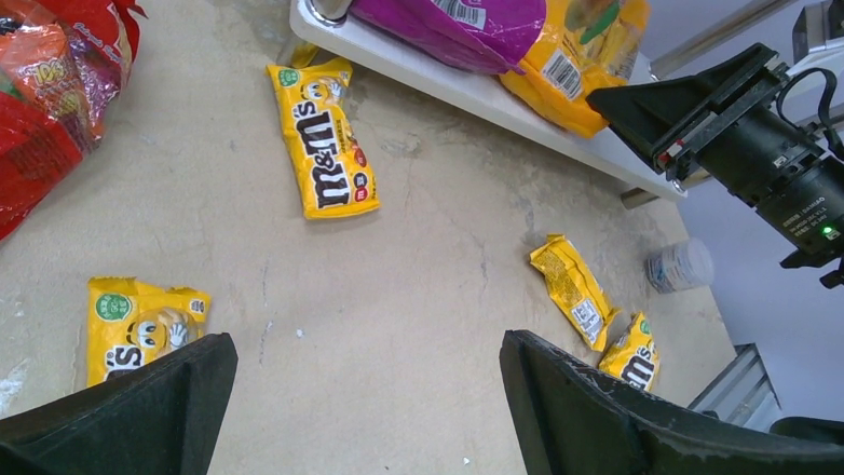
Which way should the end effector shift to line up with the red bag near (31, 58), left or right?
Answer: Hmm, left.
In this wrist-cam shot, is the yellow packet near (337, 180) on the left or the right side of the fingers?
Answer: Hmm, left.
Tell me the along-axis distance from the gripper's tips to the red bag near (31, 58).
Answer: About 13.5 cm.
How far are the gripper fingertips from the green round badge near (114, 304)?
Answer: About 15.8 cm straight-line.
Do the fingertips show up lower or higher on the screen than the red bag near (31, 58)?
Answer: In the picture, the fingertips appear lower than the red bag near (31, 58).
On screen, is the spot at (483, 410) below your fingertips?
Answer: Yes.
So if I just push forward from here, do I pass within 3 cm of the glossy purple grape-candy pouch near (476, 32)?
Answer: no
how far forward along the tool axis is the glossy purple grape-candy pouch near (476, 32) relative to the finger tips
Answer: Estimated 25.1 cm.
